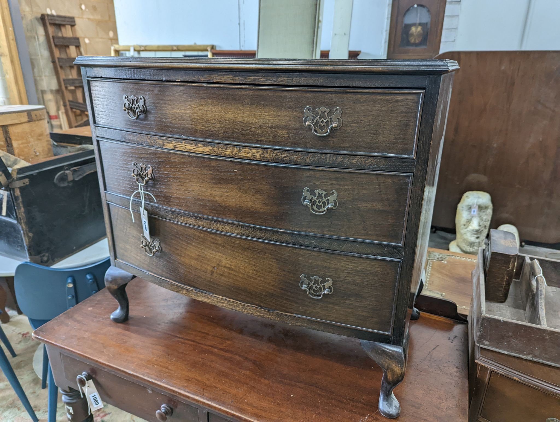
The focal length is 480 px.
If you stretched a string from the middle drawer at x=267, y=193 straight to the auction tag at x=145, y=223, how long would it be?

about 332 millimeters

Who's closer to the camera, the middle drawer at x=267, y=193 or the auction tag at x=145, y=223?

the middle drawer

Say how far the mahogany side table at x=245, y=366 is from the top drawer at x=266, y=115.

about 595 millimeters

is the top drawer at x=266, y=115 nearer to camera compared to the mahogany side table

yes

